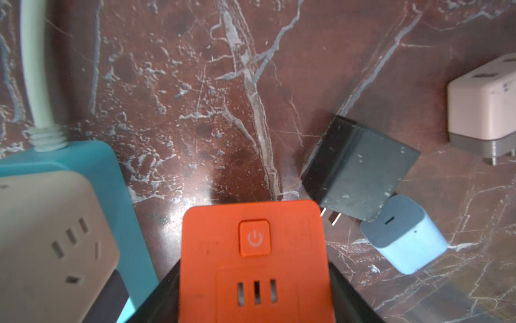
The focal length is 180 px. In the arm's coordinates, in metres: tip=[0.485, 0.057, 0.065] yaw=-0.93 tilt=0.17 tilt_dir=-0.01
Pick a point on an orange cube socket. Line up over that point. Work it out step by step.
Orange cube socket: at (254, 251)
Spot straight below the gripper: (248, 208)
Offset right in the picture ≈ -0.002 m
Offset up in the picture ≈ 0.023 m, after correcting for the viewing angle (in raw pixels, the point is below the landing spot)
Picture right, in the arm's axes = (cos(yaw), sin(yaw)) = (cos(-0.93), sin(-0.93)) = (0.598, -0.802)
Picture up, in the arm's axes = (-sin(yaw), cos(yaw)) = (0.802, 0.598)
Move = offset right × picture right + offset up × picture up = -0.002 × (0.598, -0.802) + 0.023 × (0.802, 0.598) = (0.017, 0.015) m
Target = tip + move = (0.485, 0.057) + (0.017, 0.015) = (0.502, 0.072) m
Distance to move = √(0.017² + 0.015²) = 0.023 m
Lined up already (within 0.02 m)? 0.023 ≥ 0.02, so no
